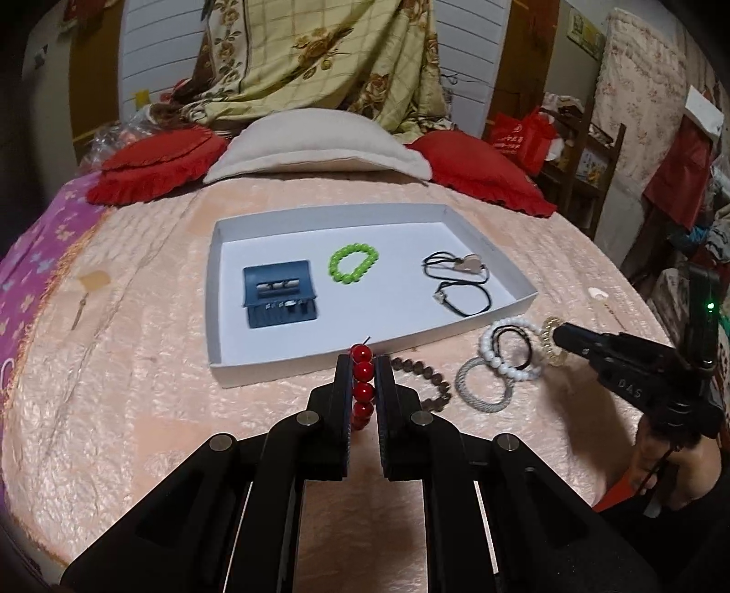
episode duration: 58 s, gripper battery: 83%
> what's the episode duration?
58 s
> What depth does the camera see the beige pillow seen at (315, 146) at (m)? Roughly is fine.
0.46 metres
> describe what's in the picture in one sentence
A black gripper holds red beads over a bed with a light pink cover, where a shallow white box and several bracelets lie in front of some pillows, and a second handheld gripper is at the right.
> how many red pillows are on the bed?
two
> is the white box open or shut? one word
Open
